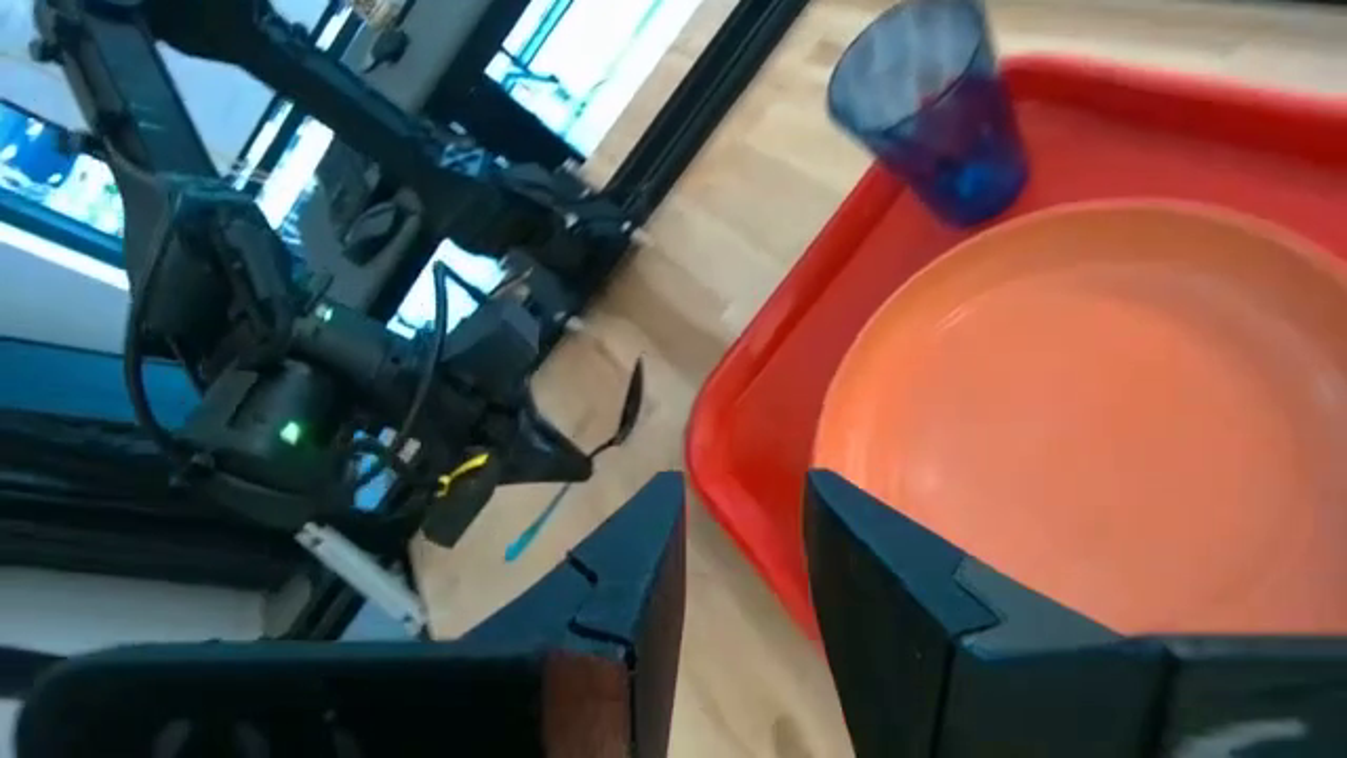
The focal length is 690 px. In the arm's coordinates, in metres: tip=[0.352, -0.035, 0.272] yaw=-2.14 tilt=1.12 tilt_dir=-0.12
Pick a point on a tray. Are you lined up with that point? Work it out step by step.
Tray: pixel (1133, 133)
Where the gripper would land if it went straight down: (1155, 699)
Gap right in the picture ≈ 0.087 m, after correcting for the viewing angle (in raw pixels, the point is left of the landing spot)
Gap up in the picture ≈ 0.285 m
Picture right, in the arm's axes = (cos(yaw), sin(yaw)) = (cos(-2.14), sin(-2.14)) = (-0.539, -0.842)
Picture up, in the arm's axes = (-sin(yaw), cos(yaw)) = (0.842, -0.539)
Move = gap right · picture right + gap up · picture up = 0.087 · (-0.539, -0.842) + 0.285 · (0.842, -0.539) = (0.193, -0.227) m
Target = tip + move = (0.352, -0.035) + (0.193, -0.227) = (0.545, -0.262) m
Distance to move = √(0.193² + (-0.227)²) = 0.298 m
Lined up (within 0.02 m)? 0.298 ≥ 0.02, so no
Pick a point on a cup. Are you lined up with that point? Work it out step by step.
Cup: pixel (922, 76)
Where the gripper would land if it went straight down: (1155, 699)
Gap right in the picture ≈ 0.008 m, after correcting for the viewing angle (in raw pixels, the point is left of the landing spot)
Gap up in the picture ≈ 0.321 m
Picture right, in the arm's axes = (cos(yaw), sin(yaw)) = (cos(-2.14), sin(-2.14)) = (-0.539, -0.842)
Picture up, in the arm's axes = (-sin(yaw), cos(yaw)) = (0.842, -0.539)
Move = gap right · picture right + gap up · picture up = 0.008 · (-0.539, -0.842) + 0.321 · (0.842, -0.539) = (0.266, -0.180) m
Target = tip + move = (0.352, -0.035) + (0.266, -0.180) = (0.618, -0.215) m
Distance to move = √(0.266² + (-0.180)²) = 0.321 m
Lined up (within 0.02 m)? 0.321 ≥ 0.02, so no
